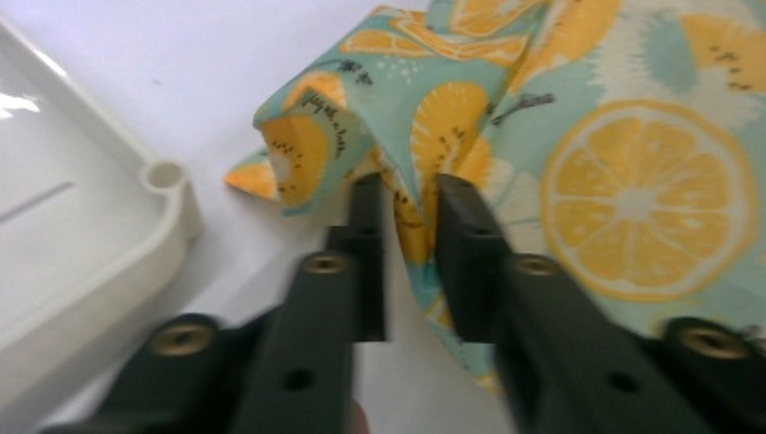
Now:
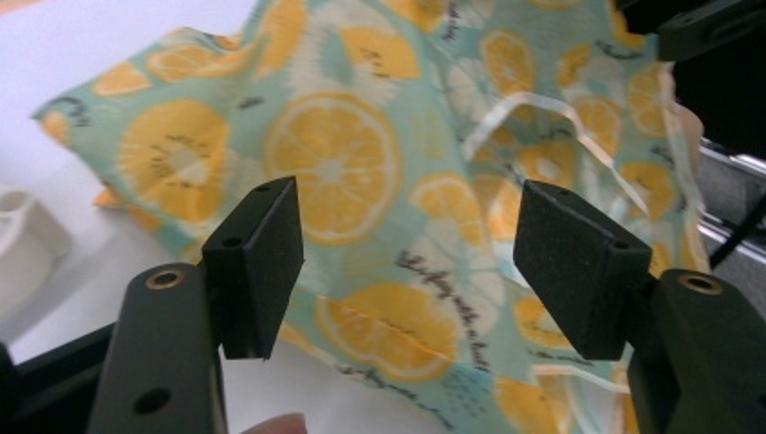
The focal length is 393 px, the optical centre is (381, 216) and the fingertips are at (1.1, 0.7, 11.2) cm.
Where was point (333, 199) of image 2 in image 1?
[633, 241]
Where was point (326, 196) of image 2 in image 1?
[622, 235]
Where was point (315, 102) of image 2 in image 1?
[632, 111]
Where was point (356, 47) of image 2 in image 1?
[703, 44]
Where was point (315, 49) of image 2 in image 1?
[636, 40]
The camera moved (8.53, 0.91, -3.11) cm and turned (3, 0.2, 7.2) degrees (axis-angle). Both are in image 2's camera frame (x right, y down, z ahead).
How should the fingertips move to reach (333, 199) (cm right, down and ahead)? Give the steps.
Same point in image 1: (633, 241)
Lens distortion: small
With the camera's turn undone = (633, 241) rotated by (-3, -0.2, -7.2) degrees = (634, 230)
Shift in x = 634 - 333 = 301 px
Pixels from centre = 634 - 381 = 253 px
Depth = (focal length × move right - pixels from centre × move ahead) / shift = (393 × 8.53 - 253 × (-3.11)) / 301 = (3352.29 - (-786.83)) / 301 = 4139.12 / 301 = 13.8 cm
Right of the camera = (x - centre x) × depth / focal length = (333 - 381) × 13.8 / 393 = -1.7 cm
Down from the camera = (y - centre y) × depth / focal length = (199 - 216) × 13.8 / 393 = -0.6 cm
From the fingertips = (right, down, depth) - fingertips = (-1.7, -0.6, 13.8) - (1.1, 0.7, 11.2) = (-2.8, -1.3, 2.6) cm
Would closing now pinch that exact spot? no
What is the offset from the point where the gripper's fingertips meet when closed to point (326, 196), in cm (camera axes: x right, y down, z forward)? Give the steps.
Same point in image 1: (622, 235)
Lens distortion: small
With the camera's turn undone = (622, 235) rotated by (-3, -0.2, -7.2) degrees = (622, 225)
Shift in x = 622 - 326 = 296 px
Pixels from centre = 622 - 381 = 241 px
Depth = (focal length × move right - pixels from centre × move ahead) / shift = (393 × 8.53 - 241 × (-3.11)) / 296 = (3352.29 - (-749.51)) / 296 = 4101.8 / 296 = 13.9 cm
Right of the camera = (x - centre x) × depth / focal length = (326 - 381) × 13.9 / 393 = -1.9 cm
Down from the camera = (y - centre y) × depth / focal length = (196 - 216) × 13.9 / 393 = -0.7 cm
From the fingertips = (right, down, depth) - fingertips = (-1.9, -0.7, 13.9) - (1.1, 0.7, 11.2) = (-3.0, -1.4, 2.7) cm
Would closing now pinch that exact spot? no
